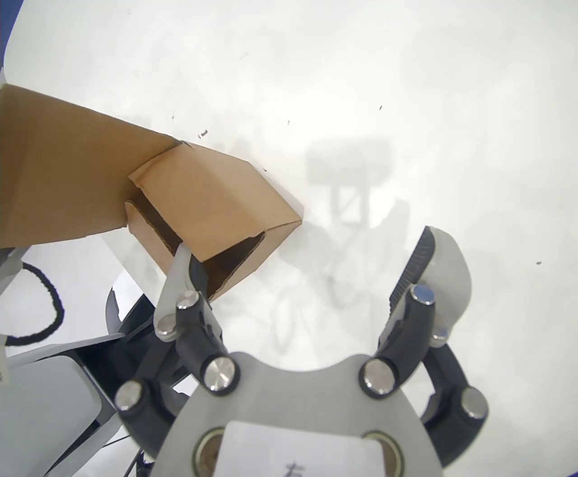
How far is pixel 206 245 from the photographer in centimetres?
10.4

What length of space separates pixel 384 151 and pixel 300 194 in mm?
74

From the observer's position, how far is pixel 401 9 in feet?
0.511

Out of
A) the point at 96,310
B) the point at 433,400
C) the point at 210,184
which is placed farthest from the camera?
the point at 96,310

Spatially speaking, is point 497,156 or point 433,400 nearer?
point 433,400

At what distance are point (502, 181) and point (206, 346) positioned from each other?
20.9cm

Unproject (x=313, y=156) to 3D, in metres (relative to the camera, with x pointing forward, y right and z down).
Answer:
(0.186, 0.011, -0.059)

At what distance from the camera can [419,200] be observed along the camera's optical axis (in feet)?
0.561

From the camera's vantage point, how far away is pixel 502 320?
16.7 cm

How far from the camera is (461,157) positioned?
0.160m

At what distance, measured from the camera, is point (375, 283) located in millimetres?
187

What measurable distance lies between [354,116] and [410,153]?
0.172ft

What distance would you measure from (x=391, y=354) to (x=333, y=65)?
20.0 cm

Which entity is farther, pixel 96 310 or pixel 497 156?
pixel 96 310

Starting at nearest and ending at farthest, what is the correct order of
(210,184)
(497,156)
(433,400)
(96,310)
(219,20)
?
(433,400) < (210,184) < (497,156) < (219,20) < (96,310)

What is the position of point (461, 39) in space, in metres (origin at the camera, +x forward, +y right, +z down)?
(0.149, 0.115, -0.135)

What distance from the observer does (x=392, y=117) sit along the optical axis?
168 mm

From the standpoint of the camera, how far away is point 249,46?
0.187 m

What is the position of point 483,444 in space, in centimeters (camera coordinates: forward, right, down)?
(18.2, 17.0, 20.8)

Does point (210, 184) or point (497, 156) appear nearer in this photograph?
point (210, 184)

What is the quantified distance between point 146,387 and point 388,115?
209 mm

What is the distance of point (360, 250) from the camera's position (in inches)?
7.35

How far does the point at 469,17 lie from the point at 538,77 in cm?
6.5
